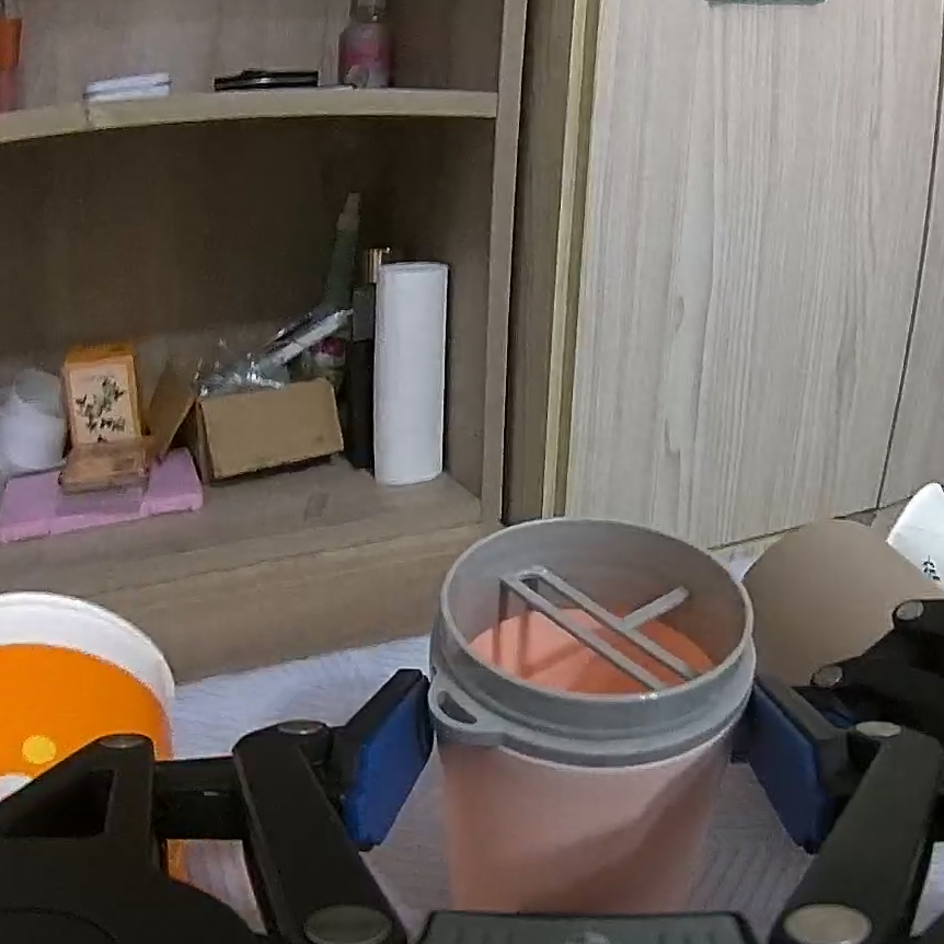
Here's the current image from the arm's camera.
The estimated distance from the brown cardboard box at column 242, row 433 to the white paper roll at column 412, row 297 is 17.3 cm.
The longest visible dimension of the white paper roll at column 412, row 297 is 17.8 cm.
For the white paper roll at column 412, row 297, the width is 5.6 cm.
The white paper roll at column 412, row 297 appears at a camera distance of 59.6 cm.
